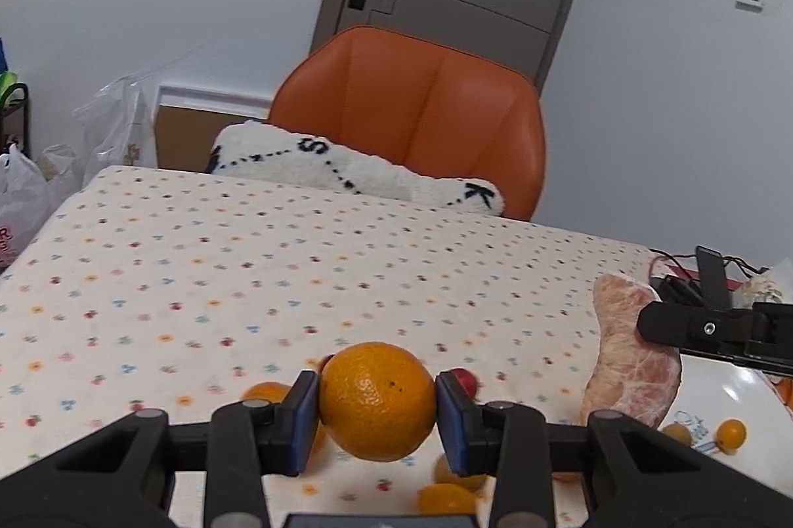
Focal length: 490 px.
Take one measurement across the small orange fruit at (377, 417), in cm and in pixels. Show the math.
Real size ≈ 3.6 cm
Edges: (377, 342), (377, 460)
Size in the image = 460 - 342 = 118 px
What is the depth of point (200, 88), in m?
1.518
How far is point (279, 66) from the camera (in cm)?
154.5
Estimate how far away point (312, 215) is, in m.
0.451
